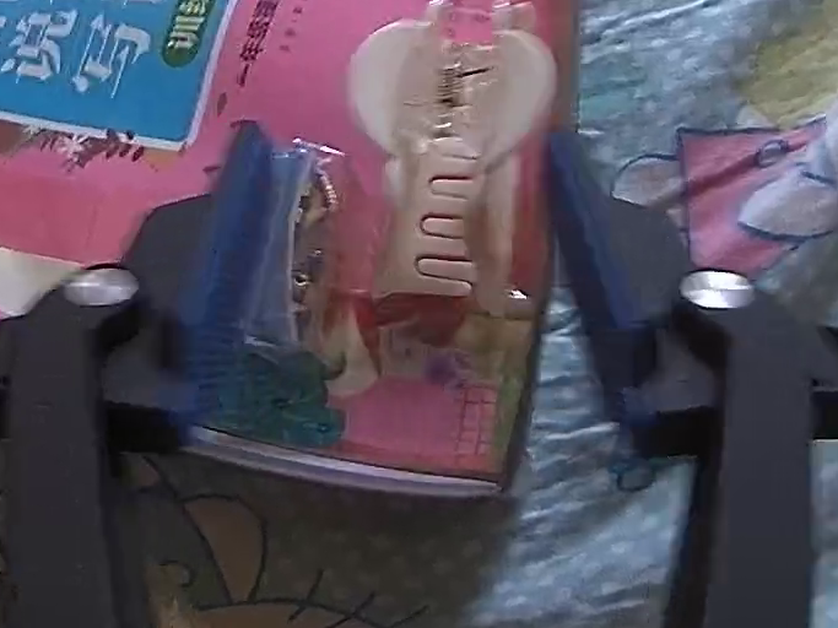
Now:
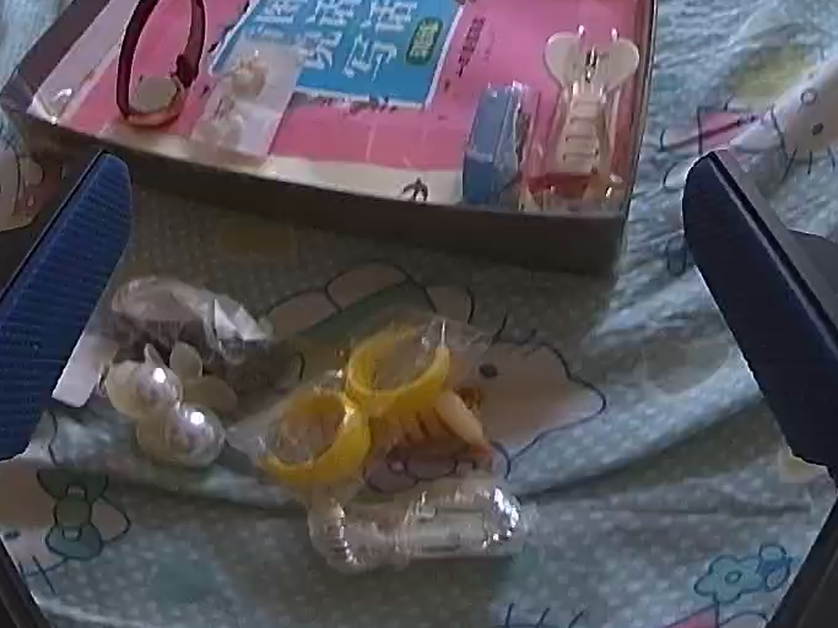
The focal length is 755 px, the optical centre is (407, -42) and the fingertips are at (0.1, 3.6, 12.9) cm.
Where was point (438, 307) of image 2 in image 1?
[209, 539]
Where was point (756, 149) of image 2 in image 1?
[797, 234]
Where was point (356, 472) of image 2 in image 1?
out of view
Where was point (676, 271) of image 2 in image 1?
[633, 487]
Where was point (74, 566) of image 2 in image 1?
out of view
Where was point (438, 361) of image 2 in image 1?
out of view
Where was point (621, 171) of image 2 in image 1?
[527, 285]
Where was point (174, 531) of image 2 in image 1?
out of view
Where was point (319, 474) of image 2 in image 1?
out of view
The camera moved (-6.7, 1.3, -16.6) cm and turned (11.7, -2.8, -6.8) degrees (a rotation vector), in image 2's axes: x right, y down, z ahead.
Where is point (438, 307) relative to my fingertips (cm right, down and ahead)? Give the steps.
Match in image 1: (209, 539)
Lens distortion: too large to triangulate
Estimated depth ~ 26.7 cm
Right of the camera ~ 1.2 cm
Down from the camera ~ 13.4 cm
Offset = (right, down, depth) - fingertips = (1.2, 13.4, 26.7) - (0.1, 3.6, 12.9) = (1.1, 9.8, 13.8) cm
Between the fingers? no
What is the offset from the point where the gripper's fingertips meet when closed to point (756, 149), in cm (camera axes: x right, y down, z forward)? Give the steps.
Match in image 1: (797, 234)
Lens distortion: large, but it has little effect on this depth
With the camera's turn undone = (797, 234) rotated by (-11.7, 2.8, 6.8) degrees = (842, 492)
Shift in y = 492 - 149 = 343 px
Pixels from centre = 492 - (-42) = 534 px
Depth = (focal length * move down - pixels from centre * move ahead) / shift = (755 * 1.3 - 534 * (-16.6)) / 343 = (981.5 - (-8864.4)) / 343 = 9845.9 / 343 = 28.7 cm
Right of the camera ~ 14.7 cm
Down from the camera ~ 8.0 cm
Offset = (right, down, depth) - fingertips = (14.7, 8.0, 28.7) - (0.1, 3.6, 12.9) = (14.6, 4.4, 15.8) cm
Between the fingers? no
